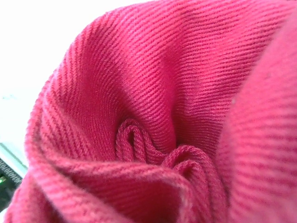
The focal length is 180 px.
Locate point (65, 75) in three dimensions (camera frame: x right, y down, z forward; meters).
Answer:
(-0.030, -0.013, 0.065)

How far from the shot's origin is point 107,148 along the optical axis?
81 mm

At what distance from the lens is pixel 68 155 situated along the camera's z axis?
0.059 meters

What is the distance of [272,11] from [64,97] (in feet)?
0.261

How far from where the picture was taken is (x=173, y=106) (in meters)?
0.088

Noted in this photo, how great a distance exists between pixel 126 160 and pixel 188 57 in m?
0.053

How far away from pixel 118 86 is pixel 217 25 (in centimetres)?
4.8

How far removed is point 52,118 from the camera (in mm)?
59

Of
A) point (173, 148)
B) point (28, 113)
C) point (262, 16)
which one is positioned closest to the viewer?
point (262, 16)

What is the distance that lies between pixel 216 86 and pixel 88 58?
54mm

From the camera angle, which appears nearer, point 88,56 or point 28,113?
point 88,56

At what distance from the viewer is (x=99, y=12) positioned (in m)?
0.089

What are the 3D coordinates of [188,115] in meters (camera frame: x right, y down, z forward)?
(0.019, 0.002, 0.090)

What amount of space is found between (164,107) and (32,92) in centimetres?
11.8

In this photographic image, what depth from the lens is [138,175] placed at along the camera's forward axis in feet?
0.204

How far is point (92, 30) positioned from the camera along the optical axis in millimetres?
70

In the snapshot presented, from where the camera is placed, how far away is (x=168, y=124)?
0.285 feet

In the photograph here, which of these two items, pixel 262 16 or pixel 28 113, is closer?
pixel 262 16

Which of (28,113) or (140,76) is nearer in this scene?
(140,76)

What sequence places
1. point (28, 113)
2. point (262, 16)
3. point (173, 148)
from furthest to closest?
point (28, 113) → point (173, 148) → point (262, 16)

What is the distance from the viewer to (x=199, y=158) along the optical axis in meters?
0.088

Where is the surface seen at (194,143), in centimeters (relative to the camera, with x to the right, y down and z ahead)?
(2.4, 1.7, 9.6)

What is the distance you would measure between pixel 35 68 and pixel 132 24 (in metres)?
0.093
